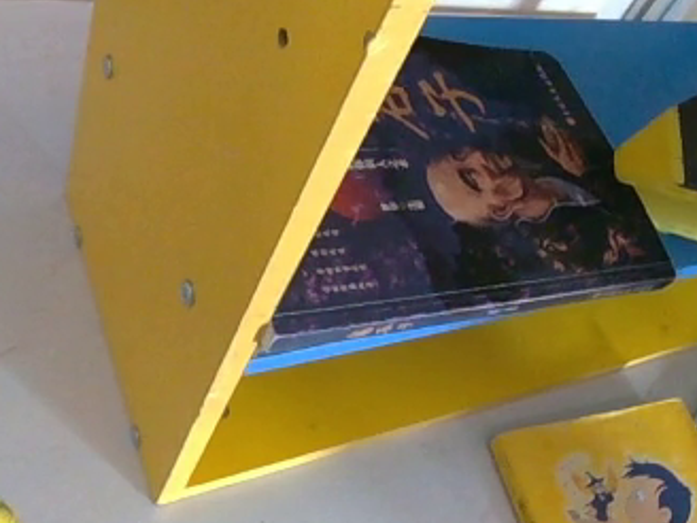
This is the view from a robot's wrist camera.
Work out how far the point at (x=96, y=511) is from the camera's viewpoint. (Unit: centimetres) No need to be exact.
Around 41 cm

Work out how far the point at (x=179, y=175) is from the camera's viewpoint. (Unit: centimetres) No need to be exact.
Around 33 cm

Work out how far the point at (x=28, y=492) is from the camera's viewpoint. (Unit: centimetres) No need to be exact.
Around 40 cm

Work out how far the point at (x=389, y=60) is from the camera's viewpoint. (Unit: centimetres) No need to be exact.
Around 20 cm

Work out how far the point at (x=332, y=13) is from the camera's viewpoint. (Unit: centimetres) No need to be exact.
Around 21 cm

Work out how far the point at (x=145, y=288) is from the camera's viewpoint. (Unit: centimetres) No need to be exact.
Around 38 cm

